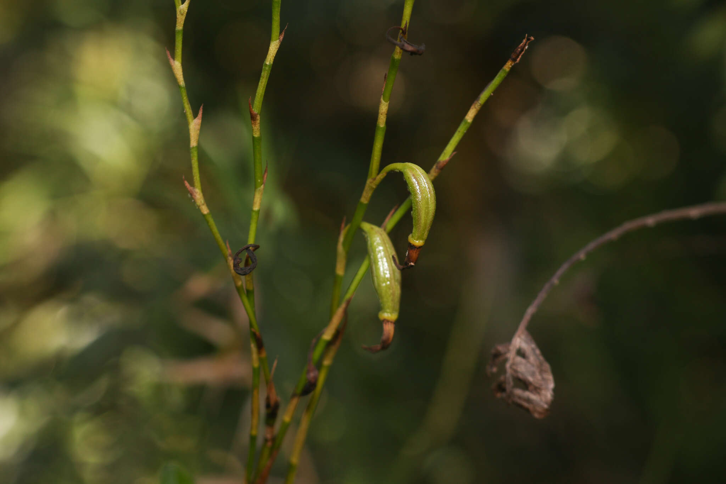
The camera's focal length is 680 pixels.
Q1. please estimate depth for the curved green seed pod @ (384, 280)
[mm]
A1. approx. 139 mm

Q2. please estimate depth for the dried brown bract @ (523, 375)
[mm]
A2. approx. 161 mm

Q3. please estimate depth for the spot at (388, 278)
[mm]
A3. approx. 139 mm

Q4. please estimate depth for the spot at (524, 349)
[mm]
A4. approx. 166 mm

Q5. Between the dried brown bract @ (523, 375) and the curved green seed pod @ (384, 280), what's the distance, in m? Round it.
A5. approx. 0.05 m

